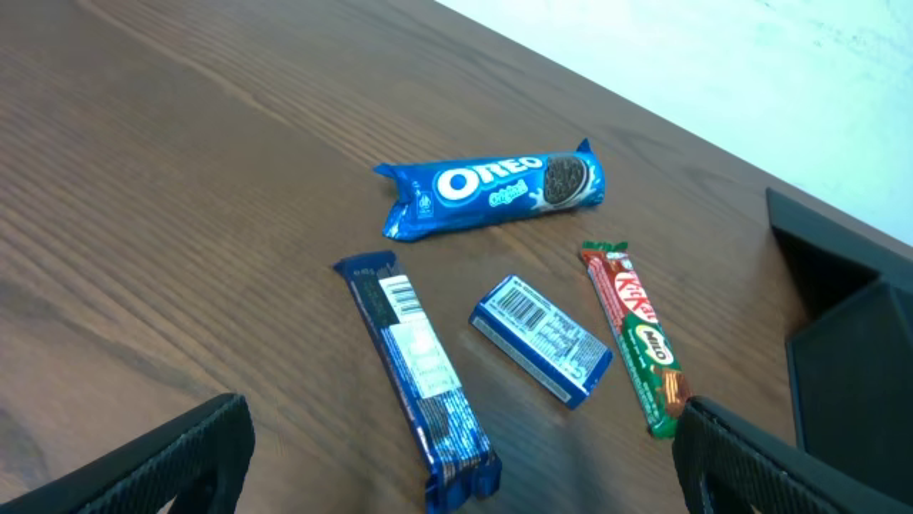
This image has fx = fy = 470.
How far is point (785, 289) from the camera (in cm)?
39.9
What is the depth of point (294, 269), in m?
0.265
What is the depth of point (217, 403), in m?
0.087
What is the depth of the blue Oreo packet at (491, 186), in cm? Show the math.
Actual size ≈ 4.5 cm
Opposite edges: (488, 157), (496, 222)
Size in the image = √((496 − 488)² + (222 − 157)²) = 65 px
Depth = focal length × actual size / size in the image = 470 × 4.5 / 65 = 32.5 cm
